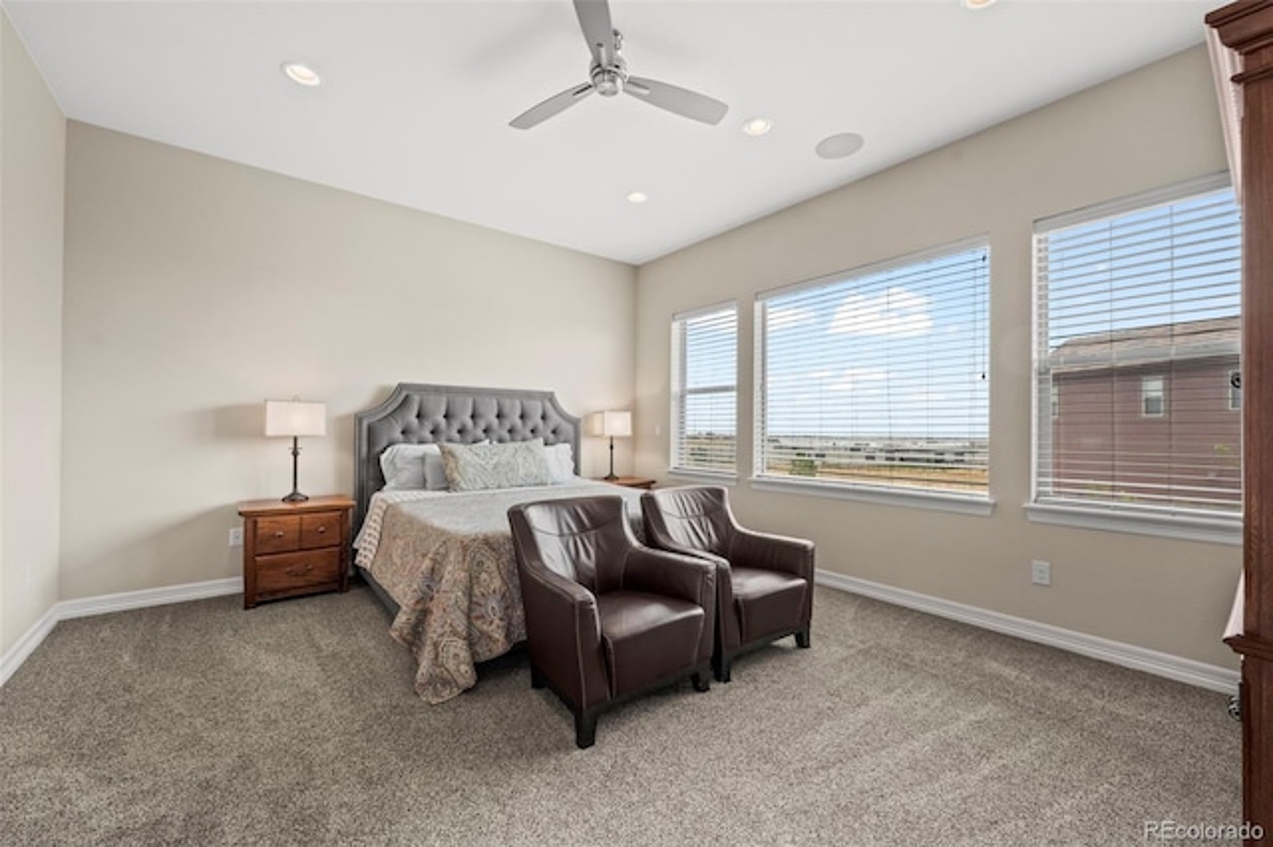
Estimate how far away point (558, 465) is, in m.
4.748
